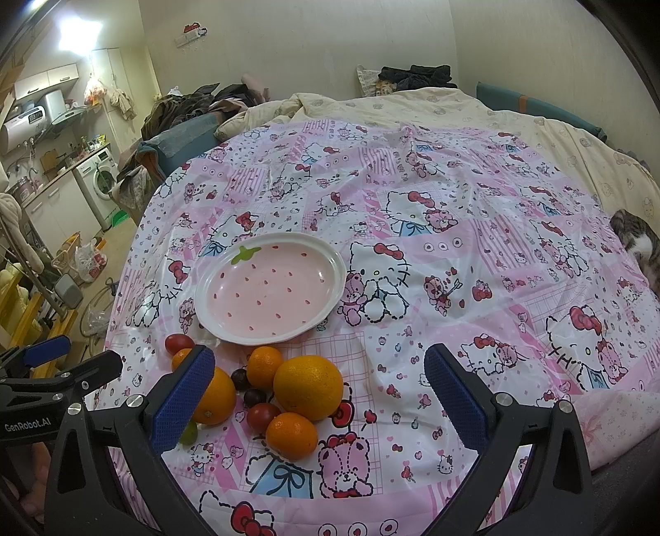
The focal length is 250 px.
The range from the camera to the point at column 182, row 121 is 27.4 in.
Of the point at column 366, row 146 and the point at column 335, row 491, the more distant from the viewpoint is the point at column 366, row 146.
From the viewpoint, the point at column 259, row 278 is farther than the point at column 505, row 298 by approximately 4.1 in.
Between the point at column 505, row 298 and the point at column 366, row 146, the distance is 18.2 in.
